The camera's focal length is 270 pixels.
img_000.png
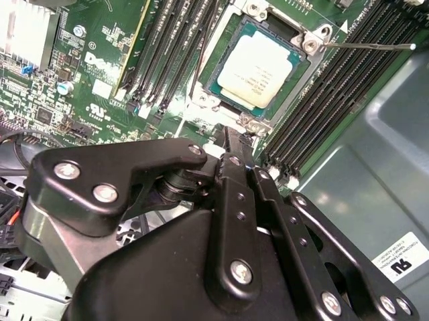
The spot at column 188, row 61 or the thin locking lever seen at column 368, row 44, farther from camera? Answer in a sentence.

The spot at column 188, row 61 is the more distant one.

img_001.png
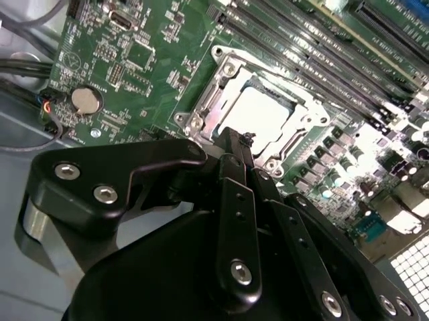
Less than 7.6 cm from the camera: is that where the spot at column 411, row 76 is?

no

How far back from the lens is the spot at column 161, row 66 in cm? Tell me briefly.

Close to 18.6 cm.

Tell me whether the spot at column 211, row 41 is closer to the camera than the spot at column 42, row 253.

no

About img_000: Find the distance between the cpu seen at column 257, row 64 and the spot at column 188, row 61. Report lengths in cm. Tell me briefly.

Best guess: 5.0 cm.

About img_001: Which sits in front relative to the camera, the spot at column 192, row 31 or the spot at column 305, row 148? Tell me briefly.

Looks like the spot at column 192, row 31.

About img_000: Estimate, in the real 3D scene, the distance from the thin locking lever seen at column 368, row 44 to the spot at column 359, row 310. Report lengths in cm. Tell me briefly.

Somewhere around 12.6 cm.

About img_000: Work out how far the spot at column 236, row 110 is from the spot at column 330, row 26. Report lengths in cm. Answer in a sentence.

I get 8.6 cm.

